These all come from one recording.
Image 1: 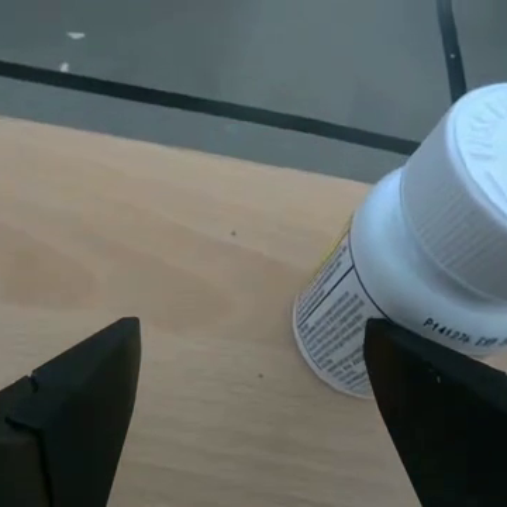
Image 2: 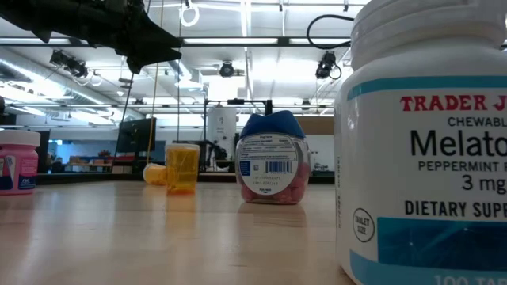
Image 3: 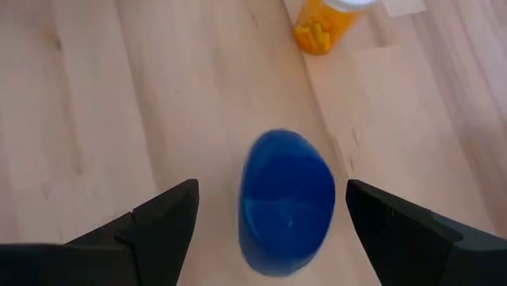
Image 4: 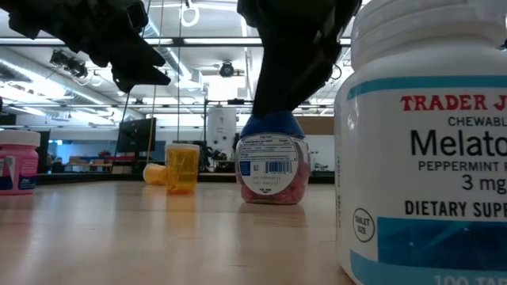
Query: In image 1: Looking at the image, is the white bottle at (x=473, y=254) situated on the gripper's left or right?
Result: Right.
